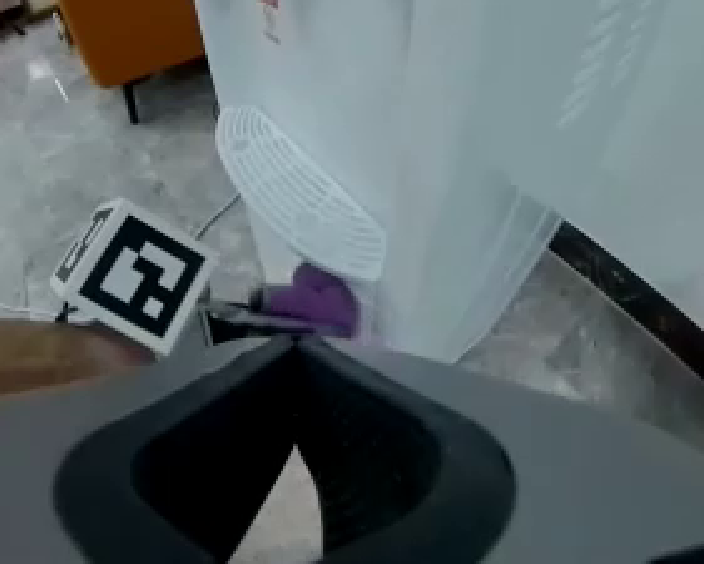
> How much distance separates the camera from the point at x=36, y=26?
The camera sees the point at x=36, y=26 at a depth of 152.9 centimeters.
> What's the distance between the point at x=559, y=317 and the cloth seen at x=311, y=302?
The distance from the point at x=559, y=317 to the cloth seen at x=311, y=302 is 58.1 centimeters.
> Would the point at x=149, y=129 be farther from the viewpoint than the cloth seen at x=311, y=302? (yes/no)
Yes
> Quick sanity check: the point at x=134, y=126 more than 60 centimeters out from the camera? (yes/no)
Yes
